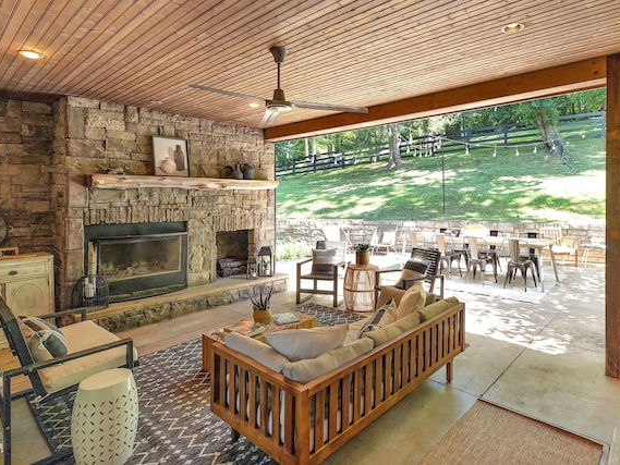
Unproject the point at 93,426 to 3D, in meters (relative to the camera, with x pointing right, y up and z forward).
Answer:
(-1.20, -1.08, 2.11)

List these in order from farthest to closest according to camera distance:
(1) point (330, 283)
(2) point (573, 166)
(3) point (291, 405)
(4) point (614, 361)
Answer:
(2) point (573, 166) → (1) point (330, 283) → (4) point (614, 361) → (3) point (291, 405)

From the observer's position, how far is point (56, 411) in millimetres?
2878

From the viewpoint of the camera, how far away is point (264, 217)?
6.69 metres

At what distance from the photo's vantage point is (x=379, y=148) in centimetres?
1762

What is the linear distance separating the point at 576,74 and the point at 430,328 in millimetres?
2728

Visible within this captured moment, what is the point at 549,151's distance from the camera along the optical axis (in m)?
14.2

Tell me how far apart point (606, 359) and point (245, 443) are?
3171mm

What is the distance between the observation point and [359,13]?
8.03ft

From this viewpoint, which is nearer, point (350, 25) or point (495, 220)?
point (350, 25)

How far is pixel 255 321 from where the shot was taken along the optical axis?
11.6 ft

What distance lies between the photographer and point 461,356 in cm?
366

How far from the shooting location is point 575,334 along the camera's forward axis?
163 inches

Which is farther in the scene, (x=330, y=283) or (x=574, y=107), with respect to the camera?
(x=574, y=107)

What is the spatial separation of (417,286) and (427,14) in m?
2.05

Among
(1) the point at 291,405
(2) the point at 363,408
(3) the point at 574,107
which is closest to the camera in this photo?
(1) the point at 291,405

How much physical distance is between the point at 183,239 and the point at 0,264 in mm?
2108

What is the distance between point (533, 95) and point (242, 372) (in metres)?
3.85

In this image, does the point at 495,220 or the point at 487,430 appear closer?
the point at 487,430

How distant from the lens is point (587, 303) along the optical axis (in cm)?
531

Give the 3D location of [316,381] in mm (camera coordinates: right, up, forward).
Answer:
(35, -763, 1889)

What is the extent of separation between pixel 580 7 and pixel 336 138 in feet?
58.8

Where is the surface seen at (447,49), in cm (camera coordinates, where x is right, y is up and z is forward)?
(114, 152, 302)
